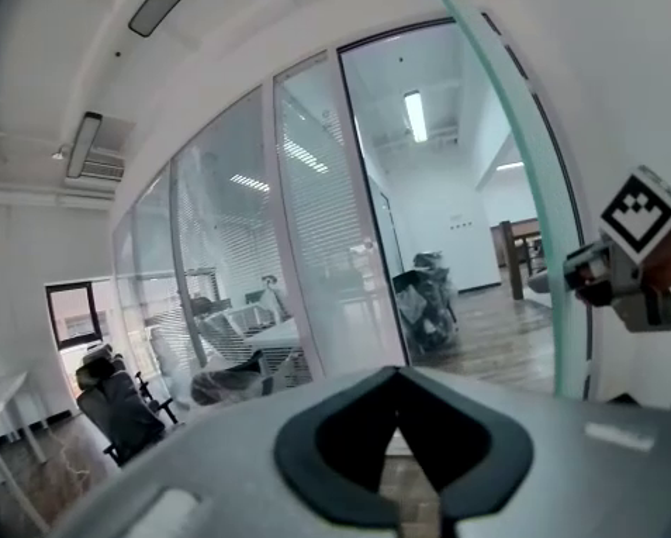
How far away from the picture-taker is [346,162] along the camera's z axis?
878mm

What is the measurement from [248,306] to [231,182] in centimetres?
71.9

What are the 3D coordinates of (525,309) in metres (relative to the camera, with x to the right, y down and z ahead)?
(2.334, 0.540, 1.969)

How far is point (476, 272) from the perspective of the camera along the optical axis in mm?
3368

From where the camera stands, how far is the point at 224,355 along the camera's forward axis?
1.374m

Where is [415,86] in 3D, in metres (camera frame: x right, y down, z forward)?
(1.017, -2.637, 2.301)

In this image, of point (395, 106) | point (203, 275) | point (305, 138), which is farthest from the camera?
point (395, 106)

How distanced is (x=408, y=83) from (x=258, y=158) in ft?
8.862

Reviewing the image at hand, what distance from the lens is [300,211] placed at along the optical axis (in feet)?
3.273

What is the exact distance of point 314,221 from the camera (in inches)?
38.18

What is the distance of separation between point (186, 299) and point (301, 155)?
131.0cm

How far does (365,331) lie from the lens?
0.915 metres

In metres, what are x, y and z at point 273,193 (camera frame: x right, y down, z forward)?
(-0.320, -0.374, 1.046)

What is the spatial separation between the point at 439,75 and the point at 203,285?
3.597 metres

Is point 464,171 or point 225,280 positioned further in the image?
point 464,171

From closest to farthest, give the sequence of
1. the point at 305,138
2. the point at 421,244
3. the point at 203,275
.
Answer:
the point at 305,138
the point at 203,275
the point at 421,244

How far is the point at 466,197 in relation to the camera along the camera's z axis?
3319mm

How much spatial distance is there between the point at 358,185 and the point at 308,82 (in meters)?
0.698

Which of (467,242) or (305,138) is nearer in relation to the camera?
(305,138)

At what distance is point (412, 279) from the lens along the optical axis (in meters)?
1.818

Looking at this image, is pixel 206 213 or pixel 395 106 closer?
pixel 206 213

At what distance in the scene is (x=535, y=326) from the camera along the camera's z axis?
1.525 meters

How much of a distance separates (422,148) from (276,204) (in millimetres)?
3774
